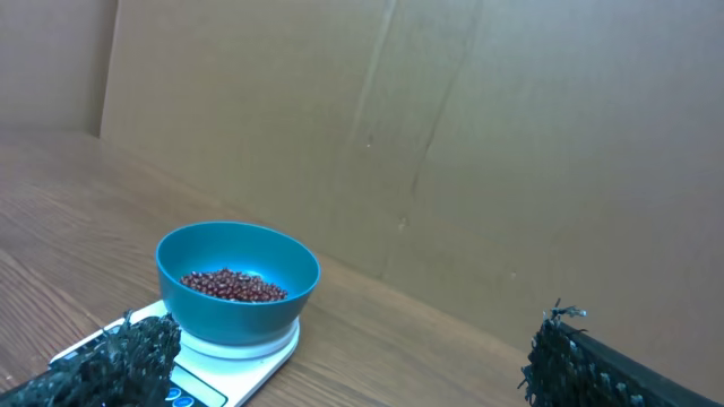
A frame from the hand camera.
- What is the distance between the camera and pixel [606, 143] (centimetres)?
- roughly 48.8 centimeters
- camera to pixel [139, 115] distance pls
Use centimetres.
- roughly 85.5 centimeters
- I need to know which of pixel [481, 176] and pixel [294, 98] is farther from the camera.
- pixel [294, 98]
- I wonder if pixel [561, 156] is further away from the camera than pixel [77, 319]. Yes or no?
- yes
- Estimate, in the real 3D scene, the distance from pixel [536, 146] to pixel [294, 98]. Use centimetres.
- roughly 41.7 centimeters
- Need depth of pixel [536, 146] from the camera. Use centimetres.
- roughly 52.3 centimeters
